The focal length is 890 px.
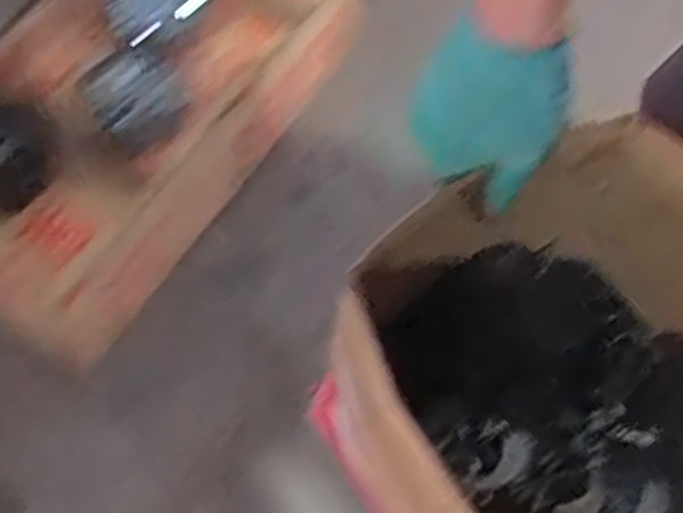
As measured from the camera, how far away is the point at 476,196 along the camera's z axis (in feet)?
1.810

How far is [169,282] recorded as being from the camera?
1241mm

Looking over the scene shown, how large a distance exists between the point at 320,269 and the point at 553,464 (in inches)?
29.33

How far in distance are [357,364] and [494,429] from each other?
0.152 metres

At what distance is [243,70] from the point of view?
1.211m

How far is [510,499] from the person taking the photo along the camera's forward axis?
1.991ft

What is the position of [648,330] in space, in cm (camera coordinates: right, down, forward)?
(21.5, 5.3, 64.5)

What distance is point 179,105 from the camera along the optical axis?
3.818 feet

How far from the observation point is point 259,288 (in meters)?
1.297

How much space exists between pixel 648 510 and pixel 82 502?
791 mm

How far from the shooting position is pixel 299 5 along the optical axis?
1.275 metres

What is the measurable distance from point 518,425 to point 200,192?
69.6cm

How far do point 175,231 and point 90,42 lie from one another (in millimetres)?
273

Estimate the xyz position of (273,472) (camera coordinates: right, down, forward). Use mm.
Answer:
(-85, 269, 1080)

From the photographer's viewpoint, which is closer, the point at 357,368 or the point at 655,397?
the point at 357,368

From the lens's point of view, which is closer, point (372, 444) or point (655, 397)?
point (372, 444)

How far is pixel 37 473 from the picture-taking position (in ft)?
3.692

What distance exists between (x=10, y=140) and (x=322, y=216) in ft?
1.574

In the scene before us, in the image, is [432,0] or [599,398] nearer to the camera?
[599,398]

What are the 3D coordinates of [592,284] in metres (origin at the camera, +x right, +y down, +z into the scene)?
(0.182, 0.022, 0.668)

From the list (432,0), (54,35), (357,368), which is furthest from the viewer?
(432,0)

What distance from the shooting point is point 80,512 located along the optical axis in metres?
1.138

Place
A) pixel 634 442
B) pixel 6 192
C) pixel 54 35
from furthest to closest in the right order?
pixel 54 35 → pixel 6 192 → pixel 634 442
